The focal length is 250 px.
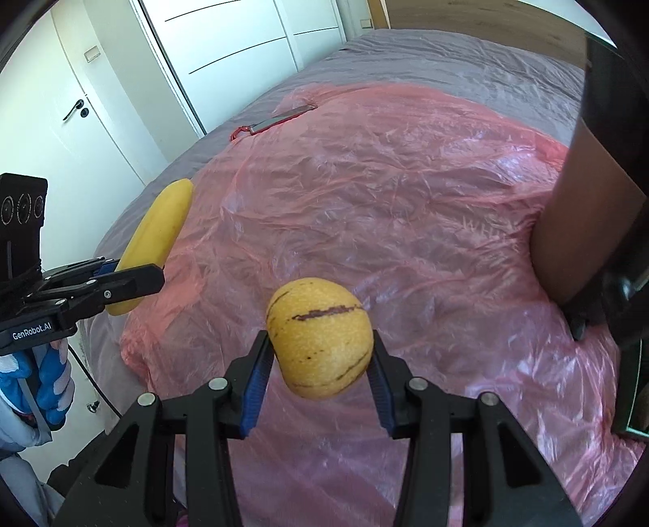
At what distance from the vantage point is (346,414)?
0.15 metres

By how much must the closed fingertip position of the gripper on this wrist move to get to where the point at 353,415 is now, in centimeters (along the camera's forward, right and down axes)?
(2.1, 2.4, 6.3)

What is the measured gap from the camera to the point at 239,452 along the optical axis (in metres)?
0.14

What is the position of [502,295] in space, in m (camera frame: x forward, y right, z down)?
(0.170, 0.159, 0.021)

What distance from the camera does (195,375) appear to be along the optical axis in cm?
19.2

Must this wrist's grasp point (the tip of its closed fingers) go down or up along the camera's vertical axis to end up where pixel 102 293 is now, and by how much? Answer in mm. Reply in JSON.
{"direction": "up", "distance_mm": 24}

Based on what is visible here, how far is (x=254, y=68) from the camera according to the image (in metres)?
0.86

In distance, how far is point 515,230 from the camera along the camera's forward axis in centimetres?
20.1

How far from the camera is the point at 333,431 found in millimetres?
145

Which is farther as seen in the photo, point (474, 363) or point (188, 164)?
point (188, 164)

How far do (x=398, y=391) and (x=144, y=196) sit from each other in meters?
0.64

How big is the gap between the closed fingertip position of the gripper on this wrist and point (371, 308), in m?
0.08

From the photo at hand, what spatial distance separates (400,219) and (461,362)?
0.14 meters

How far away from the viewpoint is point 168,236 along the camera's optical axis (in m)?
0.14

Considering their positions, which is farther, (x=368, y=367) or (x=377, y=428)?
(x=377, y=428)

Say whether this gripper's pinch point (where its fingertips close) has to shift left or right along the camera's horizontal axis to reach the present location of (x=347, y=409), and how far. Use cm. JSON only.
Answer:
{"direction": "right", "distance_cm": 2.0}

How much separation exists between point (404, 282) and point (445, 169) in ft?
0.50

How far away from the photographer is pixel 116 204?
1010 millimetres

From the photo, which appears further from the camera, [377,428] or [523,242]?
[523,242]

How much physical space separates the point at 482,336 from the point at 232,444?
0.678 ft

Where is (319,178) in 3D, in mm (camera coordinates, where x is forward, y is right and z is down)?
(298, 4, -116)

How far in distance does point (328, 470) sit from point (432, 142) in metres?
0.37

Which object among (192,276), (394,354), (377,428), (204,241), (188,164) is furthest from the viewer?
(188,164)

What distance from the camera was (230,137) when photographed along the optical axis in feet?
1.62

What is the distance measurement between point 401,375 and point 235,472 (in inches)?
6.25

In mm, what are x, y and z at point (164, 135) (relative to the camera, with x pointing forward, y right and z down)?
(963, -774, -697)

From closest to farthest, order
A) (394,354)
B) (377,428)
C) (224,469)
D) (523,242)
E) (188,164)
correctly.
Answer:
1. (224,469)
2. (377,428)
3. (394,354)
4. (523,242)
5. (188,164)
